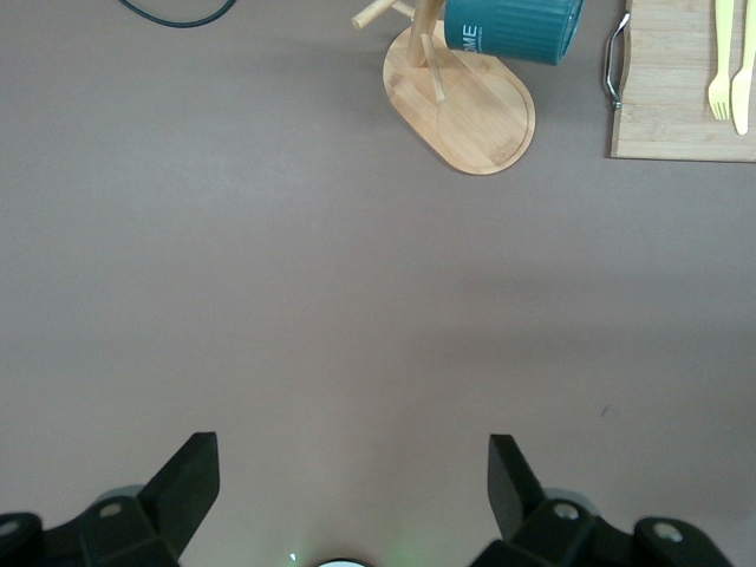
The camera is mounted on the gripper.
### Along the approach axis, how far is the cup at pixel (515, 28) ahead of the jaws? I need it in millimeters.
Approx. 222 millimeters.

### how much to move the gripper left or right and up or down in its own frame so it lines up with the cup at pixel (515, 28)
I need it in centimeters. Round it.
12 centimeters to the right; 25 centimeters up.

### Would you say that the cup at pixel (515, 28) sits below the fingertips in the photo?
No.

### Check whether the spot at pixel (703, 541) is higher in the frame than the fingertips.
No.

